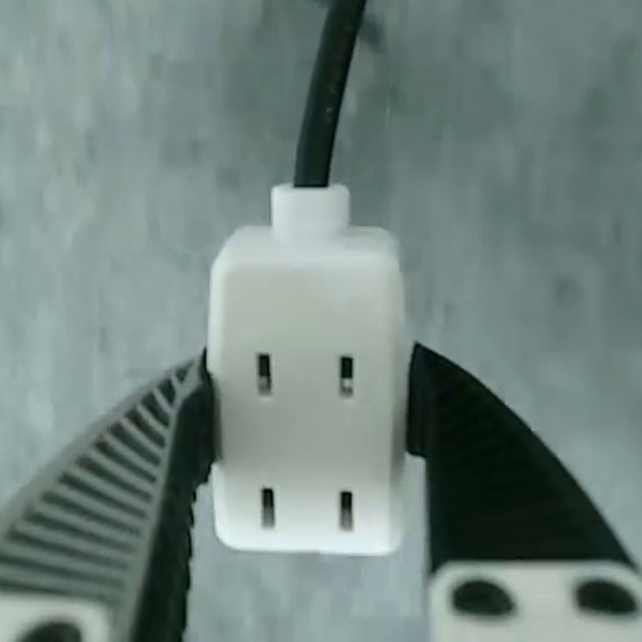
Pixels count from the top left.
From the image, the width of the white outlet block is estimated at 3.2 cm.
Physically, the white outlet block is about 5.8 cm in length.
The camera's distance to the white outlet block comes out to 11.4 cm.
